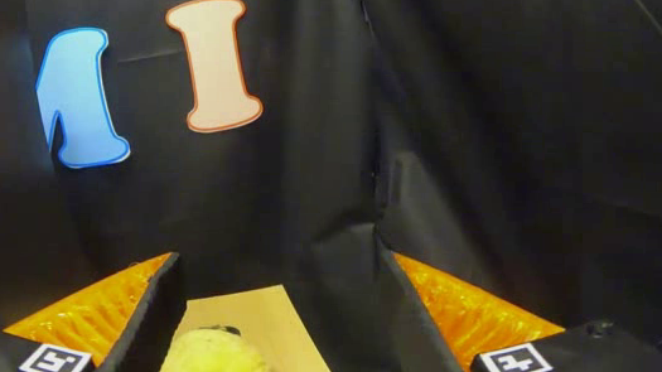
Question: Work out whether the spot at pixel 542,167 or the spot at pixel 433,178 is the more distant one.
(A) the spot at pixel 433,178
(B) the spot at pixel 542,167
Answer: A

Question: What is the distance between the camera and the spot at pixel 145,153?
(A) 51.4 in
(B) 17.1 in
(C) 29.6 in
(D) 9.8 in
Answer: C

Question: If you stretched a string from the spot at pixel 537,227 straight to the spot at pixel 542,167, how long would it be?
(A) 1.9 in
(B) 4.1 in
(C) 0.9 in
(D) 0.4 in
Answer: B

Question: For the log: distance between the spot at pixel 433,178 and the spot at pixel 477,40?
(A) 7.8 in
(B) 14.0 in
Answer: B

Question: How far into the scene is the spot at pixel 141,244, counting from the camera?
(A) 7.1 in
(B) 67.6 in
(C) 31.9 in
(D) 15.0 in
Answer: C

